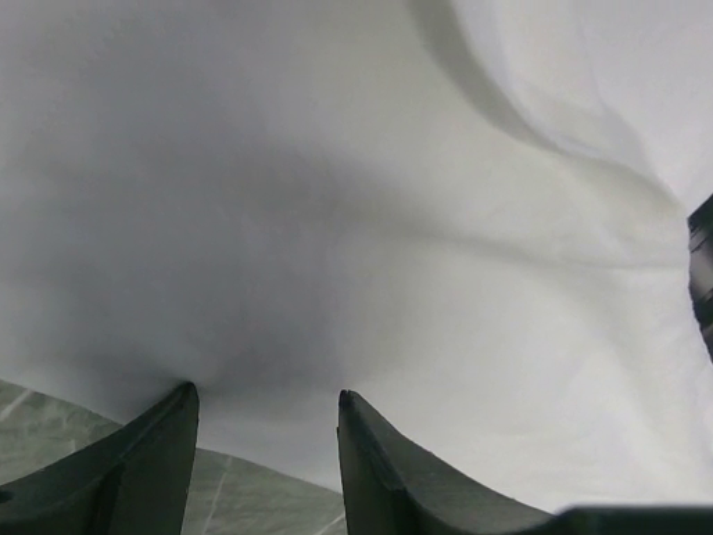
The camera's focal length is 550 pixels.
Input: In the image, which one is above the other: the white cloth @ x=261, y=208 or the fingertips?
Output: the white cloth @ x=261, y=208
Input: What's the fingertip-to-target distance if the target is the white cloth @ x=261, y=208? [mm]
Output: 54 mm
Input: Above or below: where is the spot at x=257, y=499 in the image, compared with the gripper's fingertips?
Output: below
